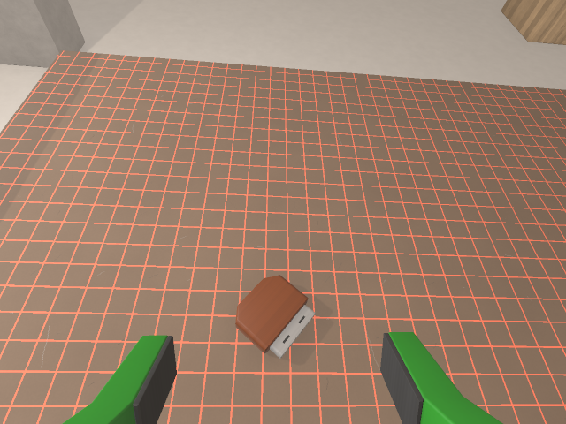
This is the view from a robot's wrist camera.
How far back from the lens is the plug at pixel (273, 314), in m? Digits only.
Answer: 0.170
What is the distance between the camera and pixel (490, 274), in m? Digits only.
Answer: 0.209
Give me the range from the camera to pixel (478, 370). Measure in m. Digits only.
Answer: 0.174
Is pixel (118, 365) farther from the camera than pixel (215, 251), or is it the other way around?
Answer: pixel (215, 251)
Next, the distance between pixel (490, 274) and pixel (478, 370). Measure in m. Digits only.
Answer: 0.065
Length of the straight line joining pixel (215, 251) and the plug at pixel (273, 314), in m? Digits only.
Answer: 0.057
